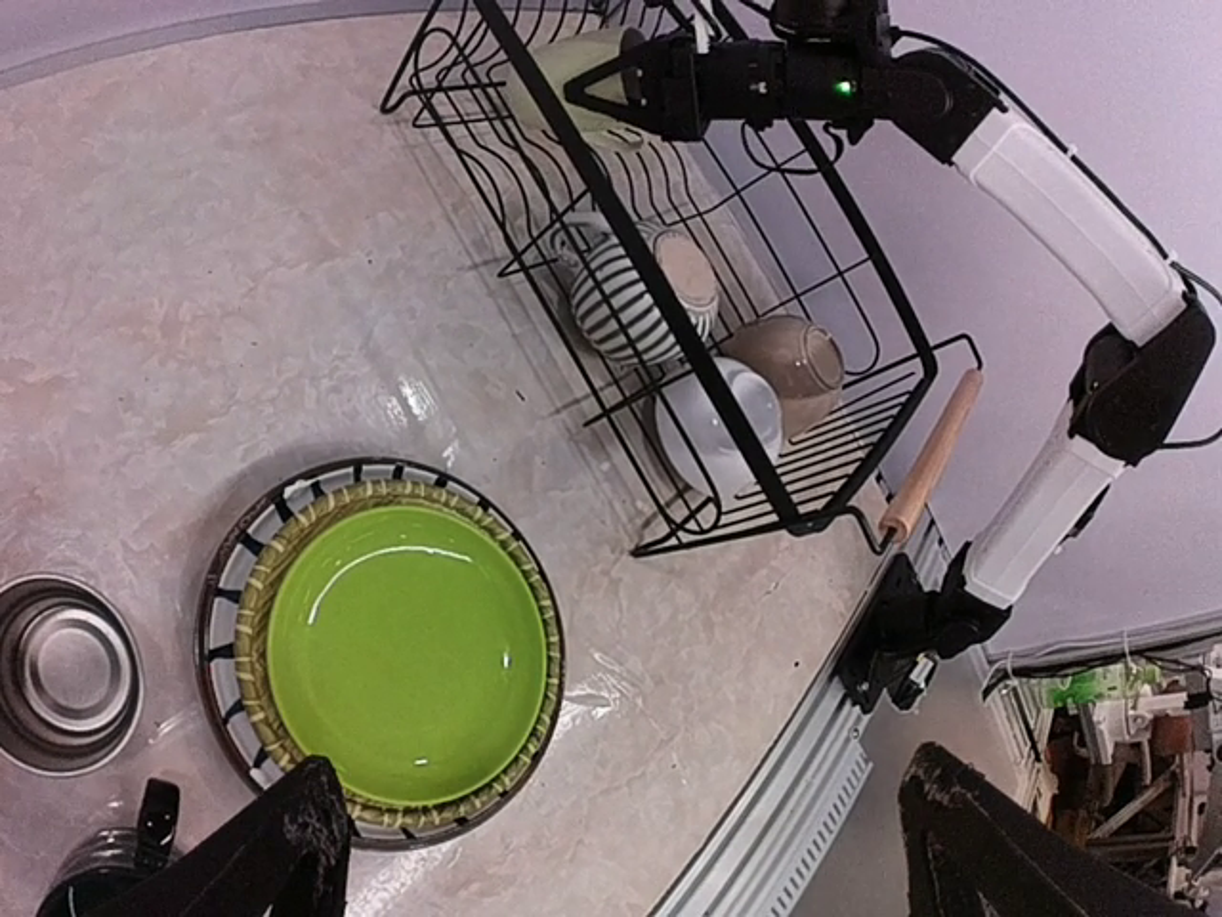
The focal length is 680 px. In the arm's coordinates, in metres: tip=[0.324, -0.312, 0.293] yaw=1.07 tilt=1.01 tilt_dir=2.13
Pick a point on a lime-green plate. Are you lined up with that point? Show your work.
Lime-green plate: pixel (405, 631)
Spot straight below the gripper: (299, 728)
Error right in the image ≈ 0.055 m
Error up in the image ≈ 0.053 m
Image right, in the arm's axes = (cos(yaw), sin(yaw)) = (cos(1.07), sin(1.07)) = (0.480, 0.877)
Image up, in the arm's axes = (-sin(yaw), cos(yaw)) = (-0.877, 0.480)
Move = error right × image right + error up × image up = 0.055 × (0.480, 0.877) + 0.053 × (-0.877, 0.480) = (-0.020, 0.074) m
Target = tip + move = (0.324, -0.312) + (-0.020, 0.074) = (0.304, -0.238) m
Distance to move = √((-0.020)² + 0.074²) = 0.077 m
Lined up (within 0.02 m)? 0.077 ≥ 0.02, so no
